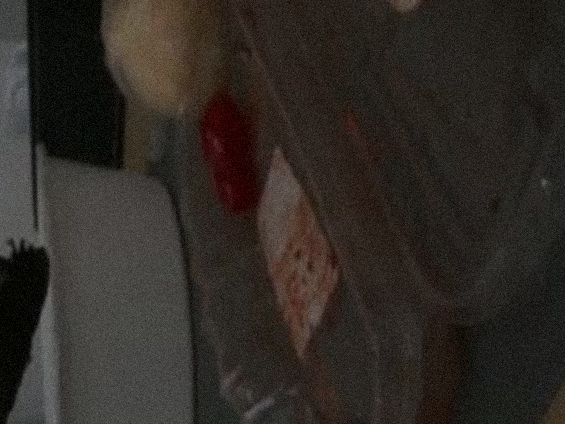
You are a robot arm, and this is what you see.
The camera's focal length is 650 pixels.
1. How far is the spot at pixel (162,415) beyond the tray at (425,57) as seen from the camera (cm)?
23.2
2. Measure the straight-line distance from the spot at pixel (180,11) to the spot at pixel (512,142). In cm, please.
22.2
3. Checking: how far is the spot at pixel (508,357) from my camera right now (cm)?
16.4
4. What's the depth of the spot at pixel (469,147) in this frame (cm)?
17.5
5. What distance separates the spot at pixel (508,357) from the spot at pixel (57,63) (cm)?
61.7
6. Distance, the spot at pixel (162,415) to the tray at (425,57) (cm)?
29.4
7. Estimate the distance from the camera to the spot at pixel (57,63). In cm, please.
68.6
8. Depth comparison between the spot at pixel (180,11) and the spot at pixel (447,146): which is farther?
spot at pixel (180,11)
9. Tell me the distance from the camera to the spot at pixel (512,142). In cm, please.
16.1
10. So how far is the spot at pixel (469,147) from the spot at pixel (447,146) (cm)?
0.8
